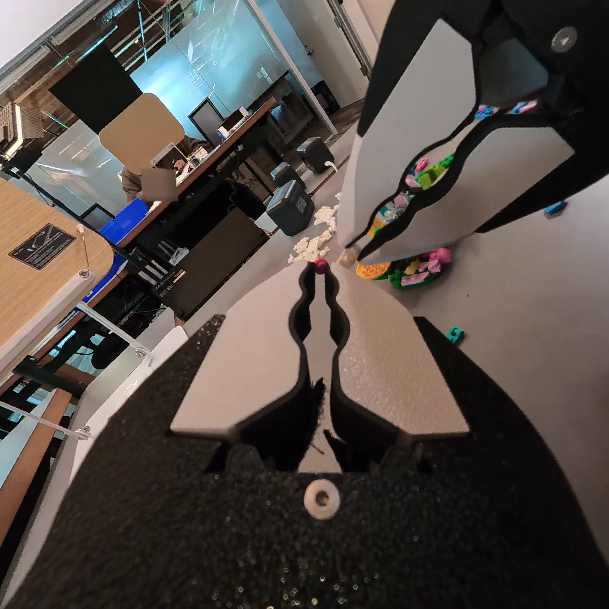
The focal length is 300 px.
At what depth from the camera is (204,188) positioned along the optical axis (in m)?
1.626

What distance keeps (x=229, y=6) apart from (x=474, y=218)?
4529 mm

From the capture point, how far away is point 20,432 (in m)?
0.606

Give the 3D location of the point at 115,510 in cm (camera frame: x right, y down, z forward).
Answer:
(-3.2, 3.4, 5.5)

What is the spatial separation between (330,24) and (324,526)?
5.190 meters

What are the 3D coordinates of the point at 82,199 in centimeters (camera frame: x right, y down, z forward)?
(-237.2, -114.8, 332.7)

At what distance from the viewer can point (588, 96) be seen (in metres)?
0.084

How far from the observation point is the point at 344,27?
142.80 inches

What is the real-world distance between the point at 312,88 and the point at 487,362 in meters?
5.690

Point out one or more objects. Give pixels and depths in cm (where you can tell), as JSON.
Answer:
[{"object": "colourful part-built model", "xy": [413, 271], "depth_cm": 24.6}, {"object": "blue brick", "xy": [554, 207]}, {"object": "tan plate", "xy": [350, 256], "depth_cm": 15.6}, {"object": "white table", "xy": [545, 357], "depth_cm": 15.5}, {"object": "small magenta round stud", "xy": [321, 265]}]

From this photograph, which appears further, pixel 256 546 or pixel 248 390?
pixel 248 390

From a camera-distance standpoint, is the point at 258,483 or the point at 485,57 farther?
the point at 485,57

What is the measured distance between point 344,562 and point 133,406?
0.173ft

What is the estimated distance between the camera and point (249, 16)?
327.0 cm

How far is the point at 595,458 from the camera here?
12.1 cm

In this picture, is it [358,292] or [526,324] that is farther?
[526,324]

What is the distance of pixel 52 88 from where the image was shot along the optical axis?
3.907ft

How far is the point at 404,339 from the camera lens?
86 mm
